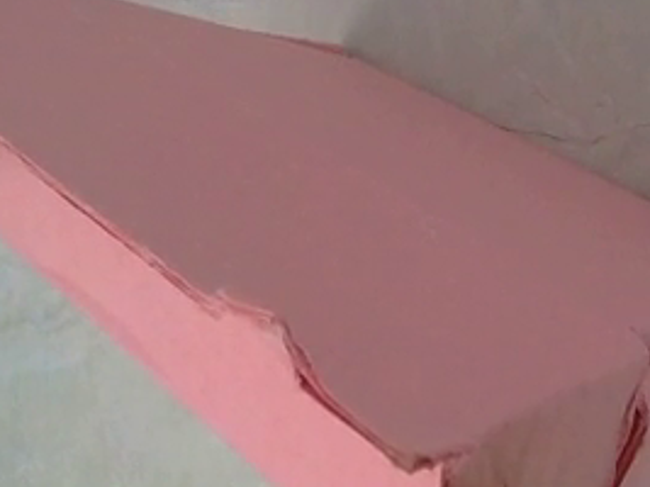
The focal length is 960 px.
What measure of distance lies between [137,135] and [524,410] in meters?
0.068

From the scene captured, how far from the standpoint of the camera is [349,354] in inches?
3.43

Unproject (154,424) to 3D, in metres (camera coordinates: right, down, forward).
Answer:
(-0.055, 0.060, 0.327)

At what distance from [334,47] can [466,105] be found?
0.046 m

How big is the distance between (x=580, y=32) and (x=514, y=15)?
1.9 cm

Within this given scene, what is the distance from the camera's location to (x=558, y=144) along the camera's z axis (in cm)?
22.1

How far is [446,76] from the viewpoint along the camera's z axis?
0.243 metres

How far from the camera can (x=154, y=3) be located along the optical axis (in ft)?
1.064

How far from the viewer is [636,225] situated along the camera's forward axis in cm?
16.9

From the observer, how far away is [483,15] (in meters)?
0.235

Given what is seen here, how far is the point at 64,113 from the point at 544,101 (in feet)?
0.422

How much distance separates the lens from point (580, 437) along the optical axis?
0.312 feet

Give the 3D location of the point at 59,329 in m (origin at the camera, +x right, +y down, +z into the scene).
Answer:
(-0.095, 0.031, 0.365)

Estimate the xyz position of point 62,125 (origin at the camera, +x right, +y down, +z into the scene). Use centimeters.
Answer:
(-3.2, -1.5, 12.4)

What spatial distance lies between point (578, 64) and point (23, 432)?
0.867 feet

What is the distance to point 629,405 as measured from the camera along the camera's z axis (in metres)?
0.102

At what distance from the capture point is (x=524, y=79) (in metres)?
0.227
